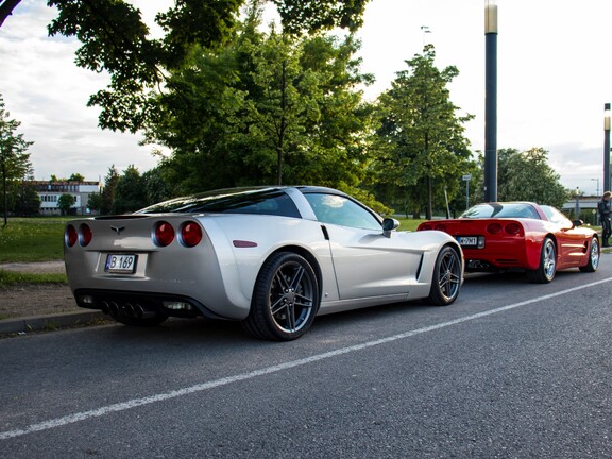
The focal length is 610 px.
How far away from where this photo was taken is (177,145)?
2317 cm

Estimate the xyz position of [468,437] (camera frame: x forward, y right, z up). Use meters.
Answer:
(2.92, 0.78, -1.00)

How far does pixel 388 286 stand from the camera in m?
6.35

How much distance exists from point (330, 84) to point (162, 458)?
2409cm

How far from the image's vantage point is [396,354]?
4662 mm

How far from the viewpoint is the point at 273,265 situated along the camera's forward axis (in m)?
4.99

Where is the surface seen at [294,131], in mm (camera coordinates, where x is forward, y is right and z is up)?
(18085, -328, 2910)

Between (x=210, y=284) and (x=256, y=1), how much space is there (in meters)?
20.9

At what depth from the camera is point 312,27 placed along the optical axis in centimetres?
1118

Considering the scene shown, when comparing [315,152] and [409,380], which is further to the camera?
[315,152]

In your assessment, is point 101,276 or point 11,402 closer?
point 11,402

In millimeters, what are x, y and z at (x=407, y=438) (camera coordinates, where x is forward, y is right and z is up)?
(2911, 485, -997)

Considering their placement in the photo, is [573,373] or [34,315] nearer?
[573,373]

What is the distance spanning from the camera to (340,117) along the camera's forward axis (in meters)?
22.1

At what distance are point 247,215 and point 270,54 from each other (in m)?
14.4

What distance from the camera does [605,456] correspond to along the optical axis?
8.80 feet

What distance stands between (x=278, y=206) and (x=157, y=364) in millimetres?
1799

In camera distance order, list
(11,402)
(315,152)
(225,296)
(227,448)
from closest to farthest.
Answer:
1. (227,448)
2. (11,402)
3. (225,296)
4. (315,152)

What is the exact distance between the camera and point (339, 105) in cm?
2103

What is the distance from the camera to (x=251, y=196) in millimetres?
5532

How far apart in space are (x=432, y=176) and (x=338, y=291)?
28.4 metres

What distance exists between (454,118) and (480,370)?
1279 inches

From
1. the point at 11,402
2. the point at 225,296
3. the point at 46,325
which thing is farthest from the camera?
the point at 46,325
